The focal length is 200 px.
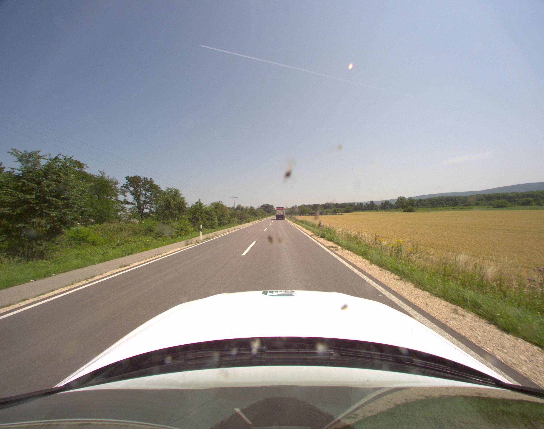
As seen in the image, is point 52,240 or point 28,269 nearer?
point 28,269

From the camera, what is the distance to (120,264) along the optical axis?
8.50 meters

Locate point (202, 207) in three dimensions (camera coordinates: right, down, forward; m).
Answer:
(-10.20, -0.75, 28.17)

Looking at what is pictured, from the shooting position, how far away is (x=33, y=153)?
11779mm

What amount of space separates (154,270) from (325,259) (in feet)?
17.8

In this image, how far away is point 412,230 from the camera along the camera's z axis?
20828 mm

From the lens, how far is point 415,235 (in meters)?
17.5

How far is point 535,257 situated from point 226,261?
12612mm

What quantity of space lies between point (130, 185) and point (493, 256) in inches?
2439

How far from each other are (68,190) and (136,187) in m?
43.7

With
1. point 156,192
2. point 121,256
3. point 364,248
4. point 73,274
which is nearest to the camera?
point 73,274

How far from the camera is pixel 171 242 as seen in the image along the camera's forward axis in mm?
15982

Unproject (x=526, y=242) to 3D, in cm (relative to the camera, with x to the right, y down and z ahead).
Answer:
(1495, 173, 1216)

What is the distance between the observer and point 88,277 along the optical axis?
658cm

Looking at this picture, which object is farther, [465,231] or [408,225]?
[408,225]

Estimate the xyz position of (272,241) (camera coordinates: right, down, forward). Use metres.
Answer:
(-0.20, 1.60, 11.81)

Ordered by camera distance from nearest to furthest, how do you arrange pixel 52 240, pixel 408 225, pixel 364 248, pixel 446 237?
pixel 364 248 < pixel 52 240 < pixel 446 237 < pixel 408 225

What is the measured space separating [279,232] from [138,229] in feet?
76.1

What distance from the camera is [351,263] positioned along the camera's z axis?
620 centimetres

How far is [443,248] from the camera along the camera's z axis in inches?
436

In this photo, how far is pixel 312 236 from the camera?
1429cm

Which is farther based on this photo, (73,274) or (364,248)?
(364,248)

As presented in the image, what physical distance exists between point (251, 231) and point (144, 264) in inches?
525
